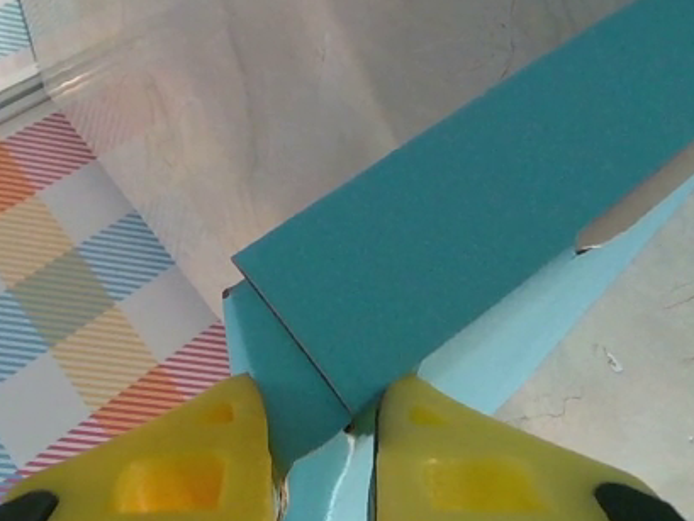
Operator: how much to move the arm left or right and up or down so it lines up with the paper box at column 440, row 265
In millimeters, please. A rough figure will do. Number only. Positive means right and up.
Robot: 17, 16
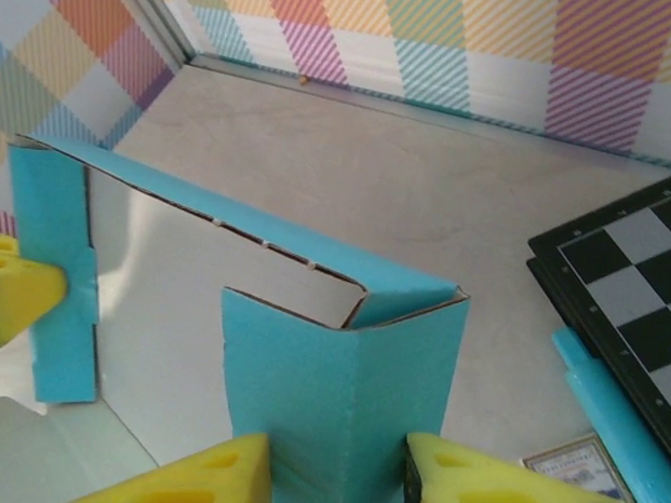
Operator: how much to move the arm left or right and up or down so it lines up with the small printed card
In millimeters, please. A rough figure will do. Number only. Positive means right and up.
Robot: 185, -211
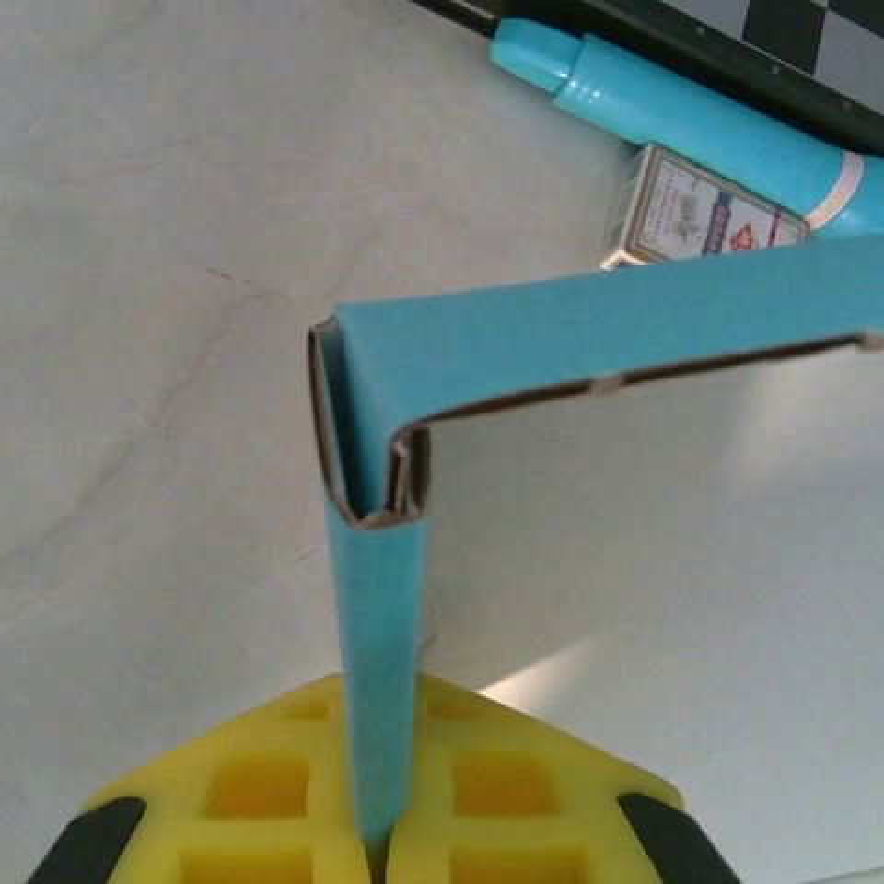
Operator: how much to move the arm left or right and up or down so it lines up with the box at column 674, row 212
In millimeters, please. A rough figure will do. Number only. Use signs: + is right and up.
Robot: 135, 24
